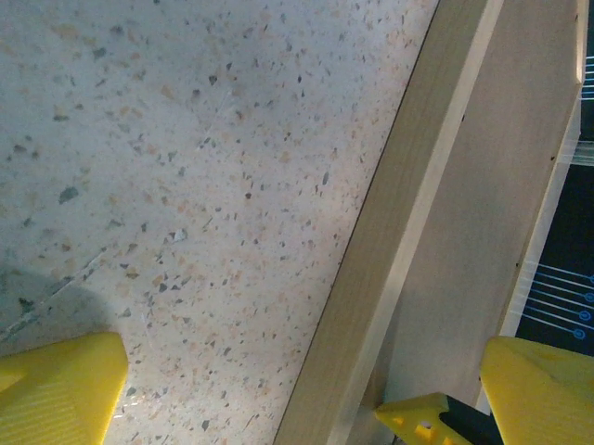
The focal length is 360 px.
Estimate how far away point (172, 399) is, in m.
0.117
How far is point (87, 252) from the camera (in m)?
0.089
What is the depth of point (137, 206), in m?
0.095
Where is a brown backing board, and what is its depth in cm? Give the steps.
Pixel: (341, 357)
Opposite edges: (361, 211), (420, 233)
Span in the image = sqrt((420 - 361)**2 + (233 - 211)**2) = 63 px
Physical span ~ 3.0 cm
Depth = focal length * physical span / span in the image = 360 * 3.0 / 63 = 17.1 cm
